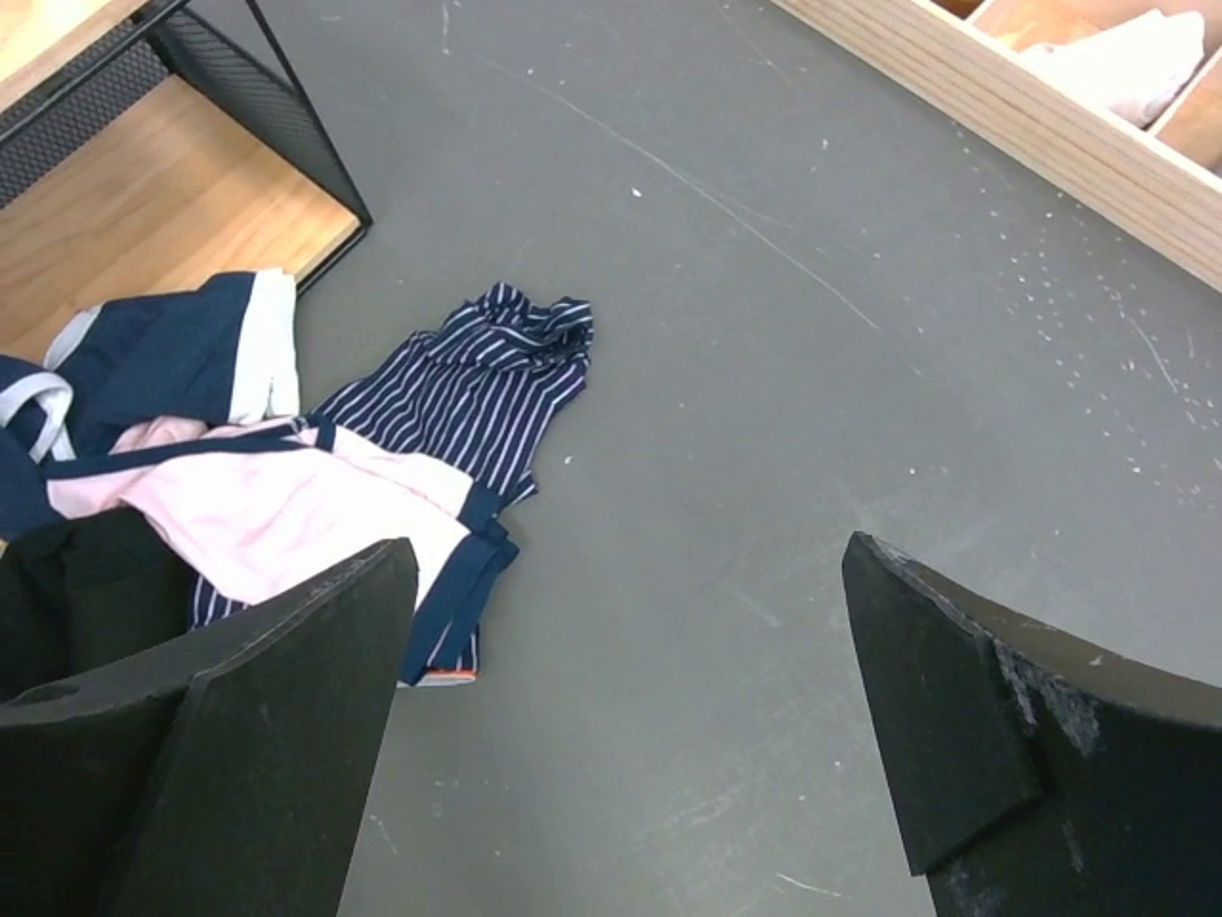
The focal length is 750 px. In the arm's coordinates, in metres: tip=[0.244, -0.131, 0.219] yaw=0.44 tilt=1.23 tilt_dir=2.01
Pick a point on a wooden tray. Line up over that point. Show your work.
Wooden tray: at (1148, 180)
Going straight down, the gripper lands at: (633, 660)
Gap right in the image ~ 0.264 m
Gap up in the image ~ 0.233 m
Image right, in the arm's axes = (cos(yaw), sin(yaw)) = (cos(0.44), sin(0.44)) = (0.905, 0.426)
Image up, in the arm's axes = (-sin(yaw), cos(yaw)) = (-0.426, 0.905)
Move = gap right * image right + gap up * image up = 0.264 * (0.905, 0.426) + 0.233 * (-0.426, 0.905) = (0.140, 0.323) m
New position = tip + move = (0.244, -0.131) + (0.140, 0.323) = (0.384, 0.192) m
Distance to move = sqrt(0.140**2 + 0.323**2) = 0.352 m
Lined up to begin with (within 0.02 m)? 0.352 >= 0.02, so no
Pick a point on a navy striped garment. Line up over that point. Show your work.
Navy striped garment: at (468, 392)
Going straight down, the gripper lands at: (633, 660)
Gap right in the image ~ -0.077 m
Gap up in the image ~ 0.119 m
Image right, in the arm's axes = (cos(yaw), sin(yaw)) = (cos(0.44), sin(0.44)) = (0.905, 0.426)
Image up, in the arm's axes = (-sin(yaw), cos(yaw)) = (-0.426, 0.905)
Move = gap right * image right + gap up * image up = -0.077 * (0.905, 0.426) + 0.119 * (-0.426, 0.905) = (-0.120, 0.075) m
New position = tip + move = (0.244, -0.131) + (-0.120, 0.075) = (0.124, -0.056) m
Distance to move = sqrt((-0.120)**2 + 0.075**2) = 0.142 m
Lined up to begin with (within 0.02 m)? 0.142 >= 0.02, so no
